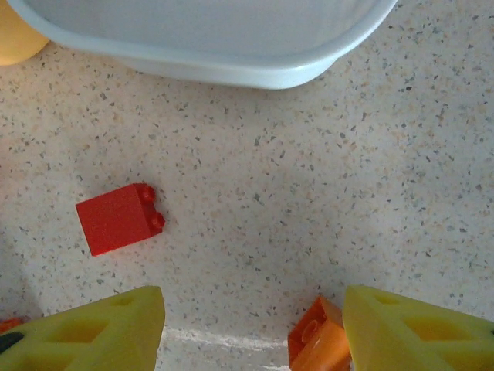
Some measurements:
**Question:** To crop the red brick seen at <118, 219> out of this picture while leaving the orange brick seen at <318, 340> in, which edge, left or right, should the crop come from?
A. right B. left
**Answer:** B. left

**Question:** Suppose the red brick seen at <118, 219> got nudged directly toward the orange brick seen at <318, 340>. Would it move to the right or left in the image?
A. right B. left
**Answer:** A. right

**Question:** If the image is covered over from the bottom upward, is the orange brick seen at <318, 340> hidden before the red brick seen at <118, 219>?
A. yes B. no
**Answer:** A. yes

